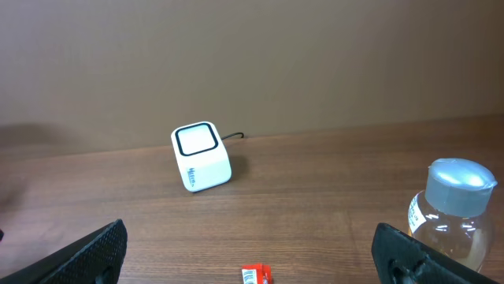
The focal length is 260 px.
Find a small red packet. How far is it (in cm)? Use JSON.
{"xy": [256, 272], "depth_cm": 28.6}
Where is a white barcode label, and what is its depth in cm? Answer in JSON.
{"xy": [417, 220], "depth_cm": 20.6}
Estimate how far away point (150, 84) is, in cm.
61.1
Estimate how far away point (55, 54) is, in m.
0.601
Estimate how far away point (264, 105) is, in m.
0.606
